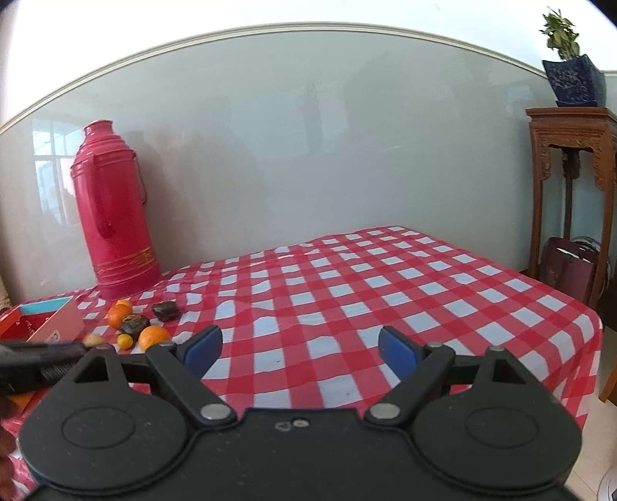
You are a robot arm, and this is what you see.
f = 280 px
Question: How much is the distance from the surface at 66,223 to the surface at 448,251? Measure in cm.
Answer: 87.3 centimetres

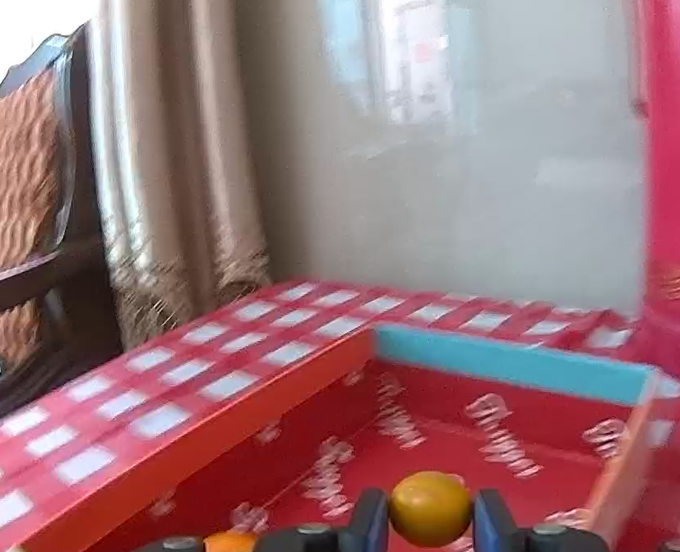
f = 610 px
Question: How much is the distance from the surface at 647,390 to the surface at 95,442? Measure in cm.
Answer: 33.2 centimetres

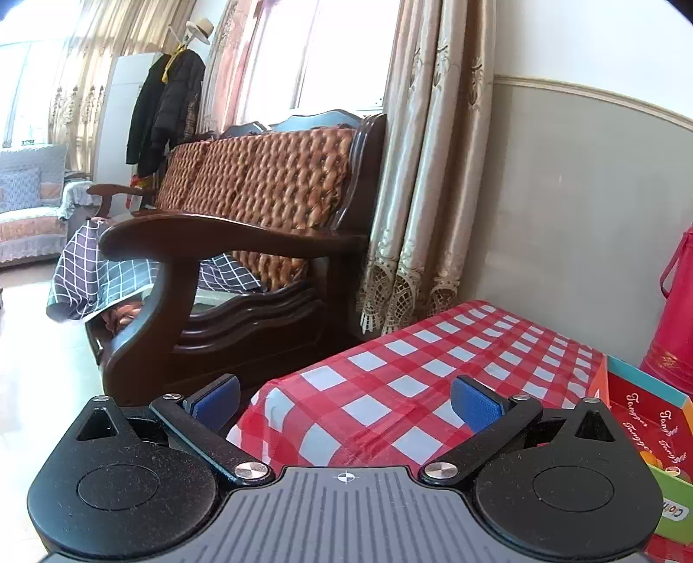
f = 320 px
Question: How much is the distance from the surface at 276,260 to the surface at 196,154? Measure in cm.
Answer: 102.5 centimetres

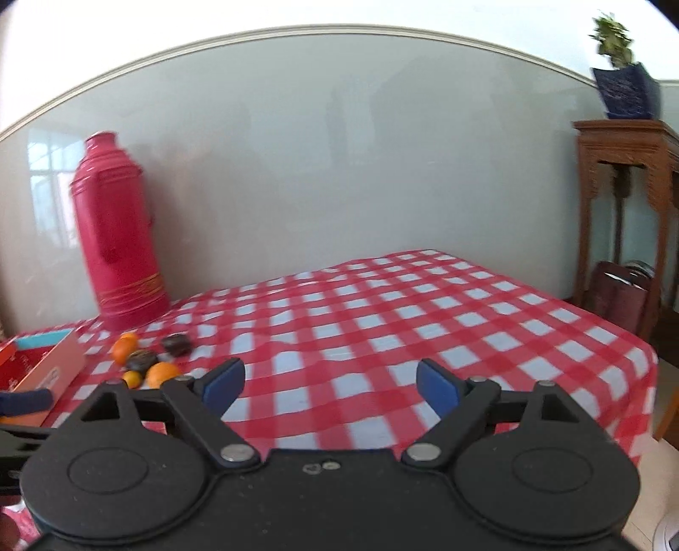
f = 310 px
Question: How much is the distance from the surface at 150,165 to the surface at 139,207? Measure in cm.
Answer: 13.2 centimetres

